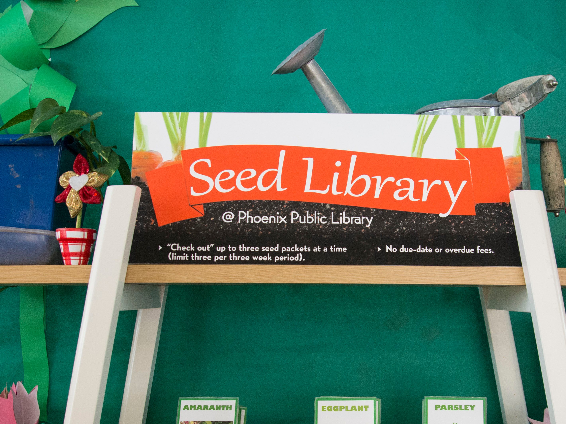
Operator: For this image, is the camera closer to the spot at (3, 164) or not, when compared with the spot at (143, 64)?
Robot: Yes
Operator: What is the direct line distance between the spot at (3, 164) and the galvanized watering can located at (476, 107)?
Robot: 74.5 centimetres
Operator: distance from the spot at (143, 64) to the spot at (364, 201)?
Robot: 61.6 centimetres
